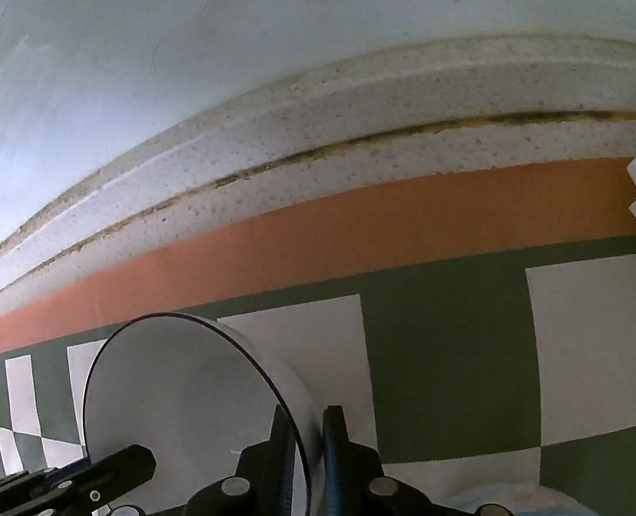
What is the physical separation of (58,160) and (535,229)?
9.01 inches

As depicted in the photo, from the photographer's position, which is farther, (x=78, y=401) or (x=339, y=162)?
(x=78, y=401)

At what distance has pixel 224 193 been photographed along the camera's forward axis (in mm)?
176

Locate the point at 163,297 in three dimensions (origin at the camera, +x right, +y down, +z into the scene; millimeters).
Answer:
(-83, 19, 180)

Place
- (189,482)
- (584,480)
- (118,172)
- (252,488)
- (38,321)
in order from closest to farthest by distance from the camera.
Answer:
(252,488) → (584,480) → (189,482) → (118,172) → (38,321)

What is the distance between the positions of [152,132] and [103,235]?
0.092 metres

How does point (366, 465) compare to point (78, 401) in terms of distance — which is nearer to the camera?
point (366, 465)

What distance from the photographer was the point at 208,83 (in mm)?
134

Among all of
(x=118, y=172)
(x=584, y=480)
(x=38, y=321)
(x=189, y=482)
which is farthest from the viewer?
(x=38, y=321)

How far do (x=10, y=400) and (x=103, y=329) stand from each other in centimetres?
19.6

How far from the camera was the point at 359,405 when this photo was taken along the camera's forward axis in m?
0.138

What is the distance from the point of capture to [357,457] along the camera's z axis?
8.5cm

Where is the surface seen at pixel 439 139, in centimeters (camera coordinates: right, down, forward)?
(5.3, -5.4, 14.7)

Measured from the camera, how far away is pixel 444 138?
0.147m

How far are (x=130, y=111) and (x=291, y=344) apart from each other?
0.129 meters

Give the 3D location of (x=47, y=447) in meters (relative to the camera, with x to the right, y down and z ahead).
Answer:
(-0.233, 0.149, 0.209)

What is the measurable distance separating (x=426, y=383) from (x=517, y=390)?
0.125 feet

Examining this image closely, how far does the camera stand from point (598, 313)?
113 millimetres

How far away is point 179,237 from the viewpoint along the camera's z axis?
18.3cm

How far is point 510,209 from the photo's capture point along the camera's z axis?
0.132 meters

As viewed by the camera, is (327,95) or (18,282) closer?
(327,95)

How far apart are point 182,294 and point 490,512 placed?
0.165 metres

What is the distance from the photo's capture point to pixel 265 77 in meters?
0.136
